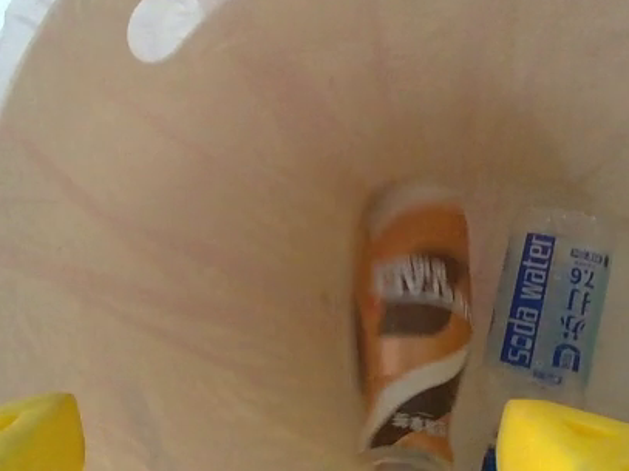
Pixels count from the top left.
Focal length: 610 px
TCP lateral offset to the bin at pixel 150,284: 6.0 cm to the left
end effector to the bin at pixel 150,284 axial: 14.8 cm
